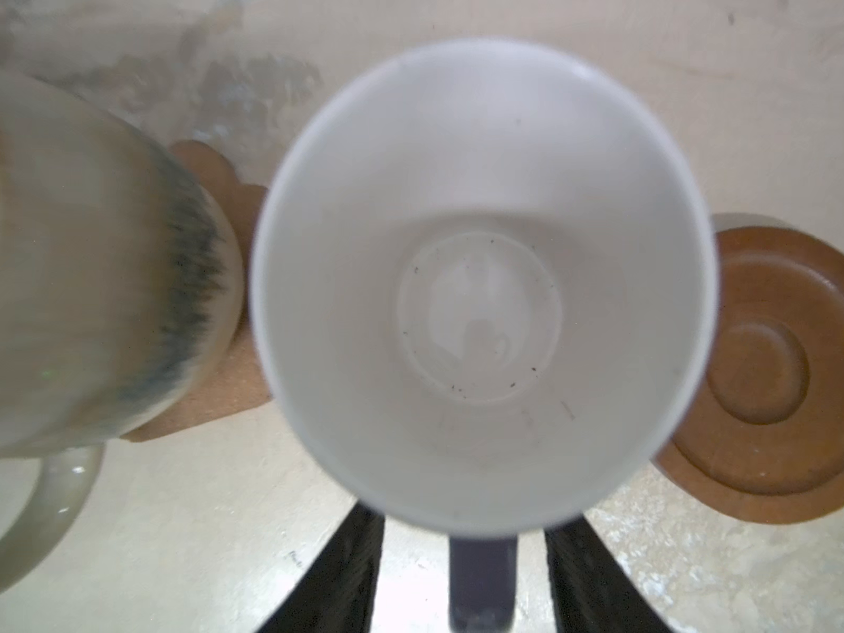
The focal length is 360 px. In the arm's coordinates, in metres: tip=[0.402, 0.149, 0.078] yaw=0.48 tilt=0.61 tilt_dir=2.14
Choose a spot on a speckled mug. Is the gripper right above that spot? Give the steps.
Speckled mug: at (103, 260)
Where the gripper would land: (460, 515)
Error right in the image ≈ -0.084 m
Error up in the image ≈ 0.060 m
Image right, in the arm's axes = (cos(yaw), sin(yaw)) = (cos(0.48), sin(0.48)) = (0.887, 0.462)
Image up, in the arm's axes = (-sin(yaw), cos(yaw)) = (-0.462, 0.887)
Move = error right × image right + error up × image up = -0.084 × (0.887, 0.462) + 0.060 × (-0.462, 0.887) = (-0.102, 0.014) m
Goal = tip + move = (0.402, 0.149) + (-0.102, 0.014) = (0.300, 0.163) m
Length of the move = √((-0.102)² + 0.014²) = 0.103 m
Lined up (within 0.02 m)? 0.103 ≥ 0.02, so no
